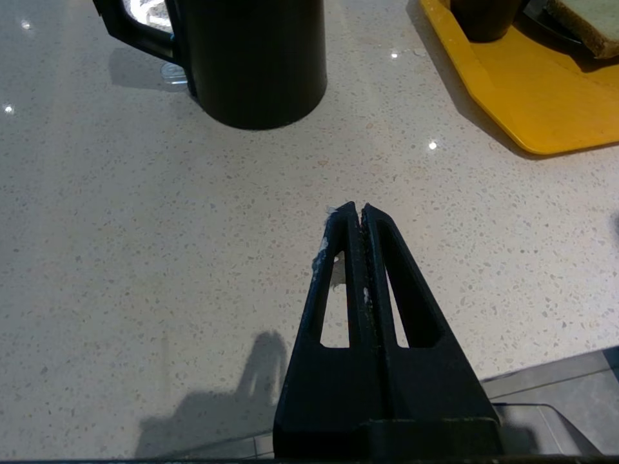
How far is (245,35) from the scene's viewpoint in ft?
1.040

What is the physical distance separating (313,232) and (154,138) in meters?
0.176

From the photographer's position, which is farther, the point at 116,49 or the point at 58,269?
the point at 116,49

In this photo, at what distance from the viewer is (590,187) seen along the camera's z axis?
363 millimetres

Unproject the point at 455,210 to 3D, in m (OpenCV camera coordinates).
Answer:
(0.124, -0.018, 0.353)

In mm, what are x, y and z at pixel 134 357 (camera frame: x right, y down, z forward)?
(-124, 89, 297)

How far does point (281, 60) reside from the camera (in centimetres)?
34.4

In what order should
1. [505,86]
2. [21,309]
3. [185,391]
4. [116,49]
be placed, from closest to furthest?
[185,391], [21,309], [505,86], [116,49]

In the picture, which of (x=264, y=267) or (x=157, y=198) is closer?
(x=264, y=267)

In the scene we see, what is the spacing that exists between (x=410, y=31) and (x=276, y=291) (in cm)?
33.7

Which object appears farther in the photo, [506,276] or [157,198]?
[157,198]

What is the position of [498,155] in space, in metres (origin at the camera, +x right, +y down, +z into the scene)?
(0.174, -0.070, 0.381)

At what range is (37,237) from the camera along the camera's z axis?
0.344 metres

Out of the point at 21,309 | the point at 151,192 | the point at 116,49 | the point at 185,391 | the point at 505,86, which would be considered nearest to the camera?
the point at 185,391

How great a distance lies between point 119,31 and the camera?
34.8cm

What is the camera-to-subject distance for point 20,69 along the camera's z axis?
43.6 centimetres

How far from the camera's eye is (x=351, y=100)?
41.6 centimetres

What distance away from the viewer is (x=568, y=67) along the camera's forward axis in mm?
433

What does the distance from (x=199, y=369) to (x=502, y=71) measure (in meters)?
0.407

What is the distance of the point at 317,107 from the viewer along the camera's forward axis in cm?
41.2

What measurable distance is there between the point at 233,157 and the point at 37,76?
23.2 centimetres

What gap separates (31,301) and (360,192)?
0.888ft

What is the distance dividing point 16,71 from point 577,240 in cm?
55.5
